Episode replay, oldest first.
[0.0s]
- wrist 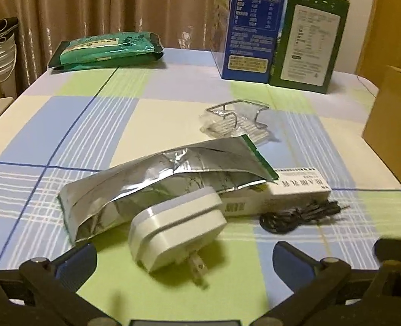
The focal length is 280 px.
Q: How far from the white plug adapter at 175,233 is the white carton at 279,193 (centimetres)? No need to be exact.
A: 11 cm
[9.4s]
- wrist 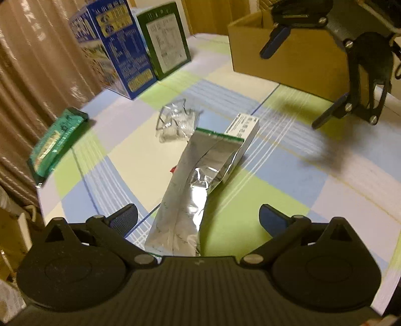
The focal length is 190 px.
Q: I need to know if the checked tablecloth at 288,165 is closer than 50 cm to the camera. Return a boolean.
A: true
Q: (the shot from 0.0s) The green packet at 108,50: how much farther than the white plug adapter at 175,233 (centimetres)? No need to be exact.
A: 29 cm
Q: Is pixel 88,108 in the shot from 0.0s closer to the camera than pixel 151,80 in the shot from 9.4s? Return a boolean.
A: true
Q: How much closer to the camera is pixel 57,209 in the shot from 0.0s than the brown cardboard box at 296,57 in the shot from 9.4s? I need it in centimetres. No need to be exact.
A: 6 cm
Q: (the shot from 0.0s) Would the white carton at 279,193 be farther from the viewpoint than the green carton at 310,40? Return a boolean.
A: false
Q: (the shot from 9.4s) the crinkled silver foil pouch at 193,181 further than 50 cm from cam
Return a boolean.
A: false
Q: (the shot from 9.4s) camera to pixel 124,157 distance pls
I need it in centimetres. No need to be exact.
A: 31 cm
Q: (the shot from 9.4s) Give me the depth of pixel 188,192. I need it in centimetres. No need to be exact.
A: 19 cm
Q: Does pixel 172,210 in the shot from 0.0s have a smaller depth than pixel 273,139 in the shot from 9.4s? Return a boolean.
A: true
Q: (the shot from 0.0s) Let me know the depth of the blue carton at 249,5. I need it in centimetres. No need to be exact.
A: 40 cm
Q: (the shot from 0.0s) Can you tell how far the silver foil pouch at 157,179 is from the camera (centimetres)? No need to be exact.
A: 19 cm
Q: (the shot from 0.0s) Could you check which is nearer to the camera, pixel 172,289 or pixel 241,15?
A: pixel 172,289
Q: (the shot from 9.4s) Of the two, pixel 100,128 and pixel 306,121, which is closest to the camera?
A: pixel 306,121
